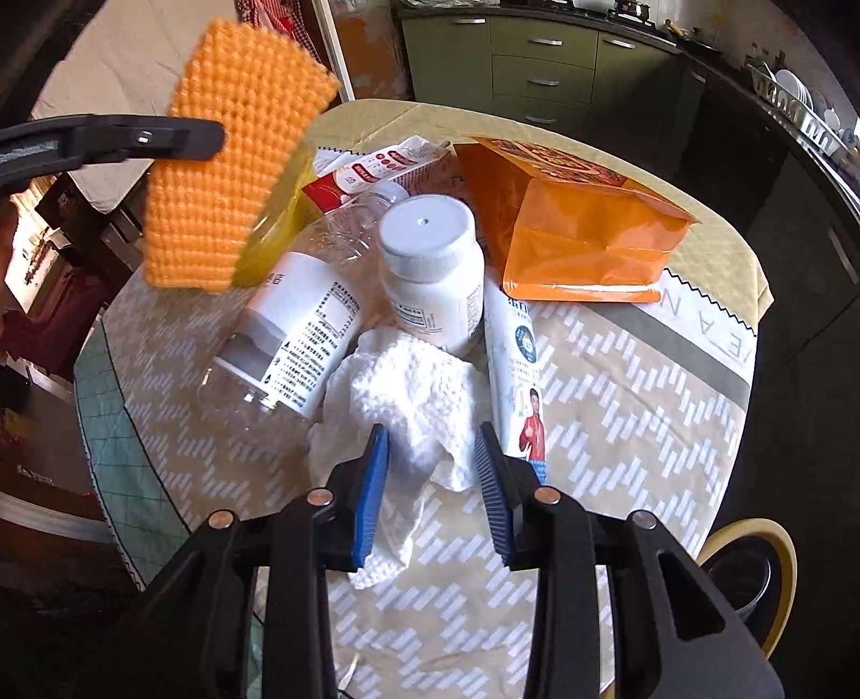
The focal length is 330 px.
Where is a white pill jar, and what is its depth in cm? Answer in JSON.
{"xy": [430, 269], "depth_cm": 12.1}
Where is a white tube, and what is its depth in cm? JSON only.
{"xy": [516, 366], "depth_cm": 15.0}
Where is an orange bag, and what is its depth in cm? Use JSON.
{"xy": [570, 226], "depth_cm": 14.5}
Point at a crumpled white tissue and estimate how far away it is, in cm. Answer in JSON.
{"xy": [409, 398], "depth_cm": 14.0}
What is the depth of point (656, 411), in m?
0.150
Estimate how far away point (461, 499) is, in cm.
14.7
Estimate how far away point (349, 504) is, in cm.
8.1
